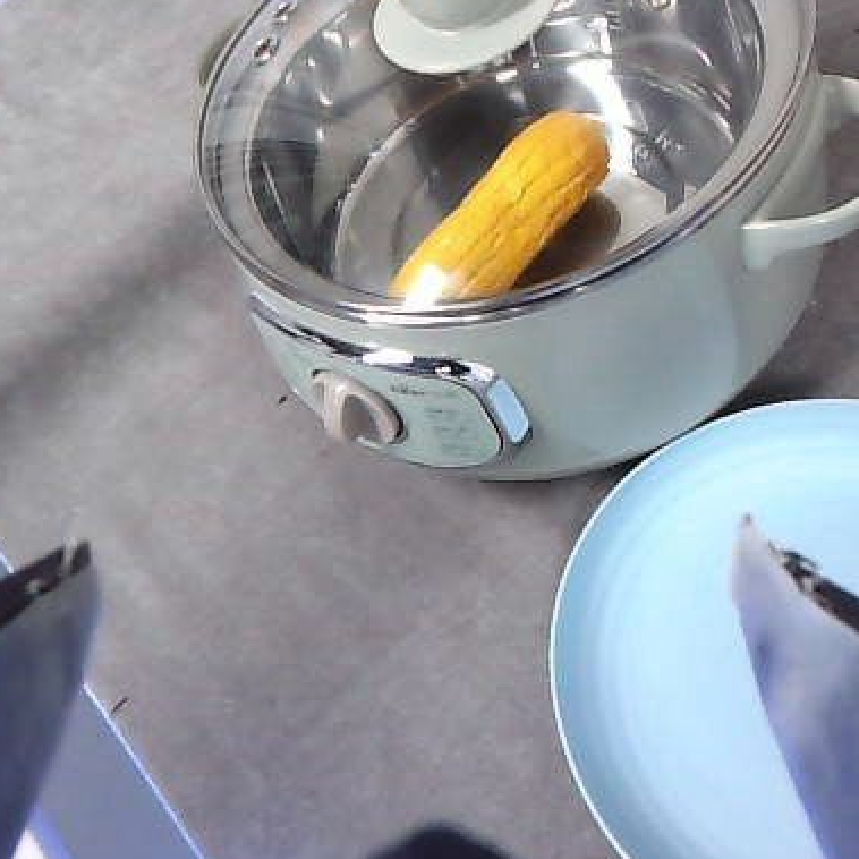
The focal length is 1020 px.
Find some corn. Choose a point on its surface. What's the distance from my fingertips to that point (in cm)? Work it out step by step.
Where the fingertips would meet: at (423, 567), depth ≈ 13.4 cm
Corn: at (549, 168), depth ≈ 41.6 cm
Ahead = object depth - fingertip depth = 41.6 - 13.4 = 28.2 cm
Right of the fingertips ≈ 5.1 cm
Down from the fingertips ≈ -10.8 cm
Straight-line distance = sqrt(ahead^2 + right^2 + down^2) = sqrt(28.2^2 + 5.1^2 + (-10.8)^2) = 30.6 cm
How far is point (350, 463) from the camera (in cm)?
47.8
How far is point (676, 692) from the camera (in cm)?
37.6
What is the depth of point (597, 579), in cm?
39.9
